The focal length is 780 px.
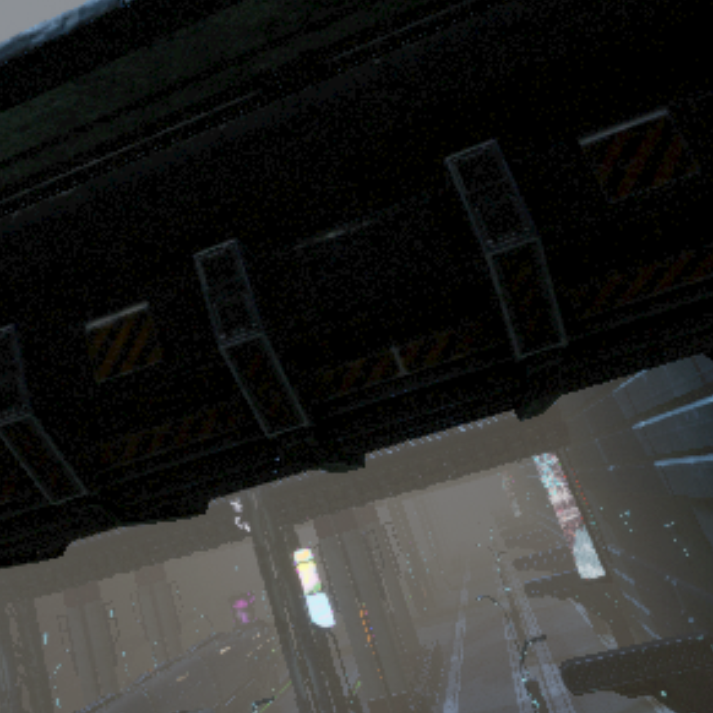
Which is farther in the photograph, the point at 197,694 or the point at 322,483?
the point at 197,694

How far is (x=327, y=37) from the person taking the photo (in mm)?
4131

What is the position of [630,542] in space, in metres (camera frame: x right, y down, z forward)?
(8.99, 6.20, 30.51)

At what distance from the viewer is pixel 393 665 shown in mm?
42095

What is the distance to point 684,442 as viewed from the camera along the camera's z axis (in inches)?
670

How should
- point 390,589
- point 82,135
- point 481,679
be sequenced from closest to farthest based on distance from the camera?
point 82,135 < point 481,679 < point 390,589

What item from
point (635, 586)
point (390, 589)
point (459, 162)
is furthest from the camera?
point (390, 589)

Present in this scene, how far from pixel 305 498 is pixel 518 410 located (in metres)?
28.4

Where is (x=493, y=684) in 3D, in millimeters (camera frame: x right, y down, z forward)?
(6437, 16675, 44884)

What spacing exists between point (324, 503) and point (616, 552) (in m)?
11.2

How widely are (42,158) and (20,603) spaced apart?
1508 inches

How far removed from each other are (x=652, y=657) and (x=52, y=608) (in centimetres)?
5407

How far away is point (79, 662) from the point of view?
1743 inches

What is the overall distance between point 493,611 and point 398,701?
28.8 meters

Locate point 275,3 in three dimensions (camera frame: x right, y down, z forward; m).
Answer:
(-0.40, -1.72, 3.67)

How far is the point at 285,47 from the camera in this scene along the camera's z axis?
13.4ft

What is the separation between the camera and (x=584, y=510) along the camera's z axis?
36.3 m

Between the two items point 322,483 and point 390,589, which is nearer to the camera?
point 322,483

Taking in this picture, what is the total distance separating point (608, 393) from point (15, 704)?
2858cm

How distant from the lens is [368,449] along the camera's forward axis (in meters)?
5.80

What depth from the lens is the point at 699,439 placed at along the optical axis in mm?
15941

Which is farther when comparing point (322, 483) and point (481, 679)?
point (481, 679)

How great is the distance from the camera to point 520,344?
411cm
